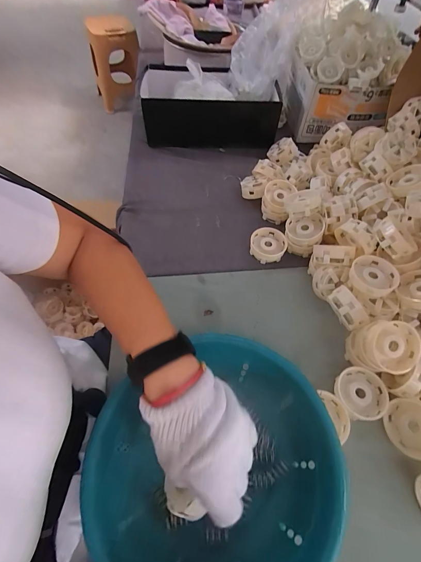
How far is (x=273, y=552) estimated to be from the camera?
1.064 feet

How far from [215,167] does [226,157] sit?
0.05m

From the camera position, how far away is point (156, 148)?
0.73 metres

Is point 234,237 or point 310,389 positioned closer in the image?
point 310,389

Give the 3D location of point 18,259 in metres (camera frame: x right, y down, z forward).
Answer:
(-0.167, -0.020, 0.254)

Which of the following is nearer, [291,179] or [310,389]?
[310,389]

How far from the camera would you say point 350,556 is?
1.171 ft

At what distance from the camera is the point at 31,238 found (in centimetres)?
25.8

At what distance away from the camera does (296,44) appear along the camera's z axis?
0.74 meters

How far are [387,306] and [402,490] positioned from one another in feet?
0.78

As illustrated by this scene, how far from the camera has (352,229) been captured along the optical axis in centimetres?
44.8

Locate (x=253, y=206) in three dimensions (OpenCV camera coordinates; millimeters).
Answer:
(94, -164, 614)

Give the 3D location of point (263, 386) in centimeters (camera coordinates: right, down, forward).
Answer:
(7.3, 14.3, 39.6)

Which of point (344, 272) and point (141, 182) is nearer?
point (344, 272)

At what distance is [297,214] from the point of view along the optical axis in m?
0.52

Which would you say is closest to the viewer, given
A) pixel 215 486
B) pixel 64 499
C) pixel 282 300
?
pixel 215 486

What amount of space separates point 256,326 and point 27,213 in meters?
0.35

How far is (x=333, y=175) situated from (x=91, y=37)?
2.31m

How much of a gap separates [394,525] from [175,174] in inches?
27.71

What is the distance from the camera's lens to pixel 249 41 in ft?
2.48

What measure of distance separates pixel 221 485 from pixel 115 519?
0.14 metres

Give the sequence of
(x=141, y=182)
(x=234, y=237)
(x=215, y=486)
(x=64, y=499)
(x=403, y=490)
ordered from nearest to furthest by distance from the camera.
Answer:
(x=215, y=486), (x=64, y=499), (x=403, y=490), (x=234, y=237), (x=141, y=182)

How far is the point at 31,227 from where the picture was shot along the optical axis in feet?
0.84
